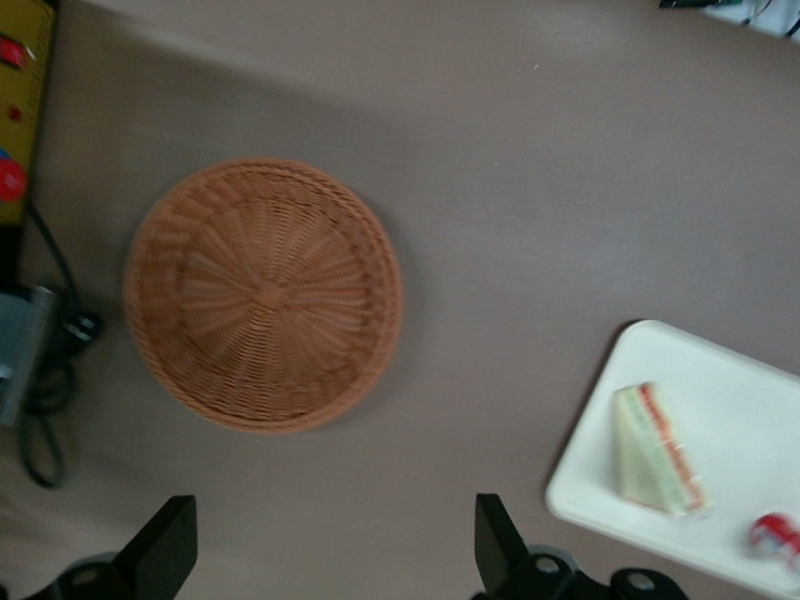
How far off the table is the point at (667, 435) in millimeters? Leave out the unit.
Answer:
28
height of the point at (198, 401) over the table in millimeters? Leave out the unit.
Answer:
44
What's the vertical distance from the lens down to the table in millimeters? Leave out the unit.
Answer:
562
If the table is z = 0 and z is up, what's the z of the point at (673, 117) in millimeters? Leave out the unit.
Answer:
0
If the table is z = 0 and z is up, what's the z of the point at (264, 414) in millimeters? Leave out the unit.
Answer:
37
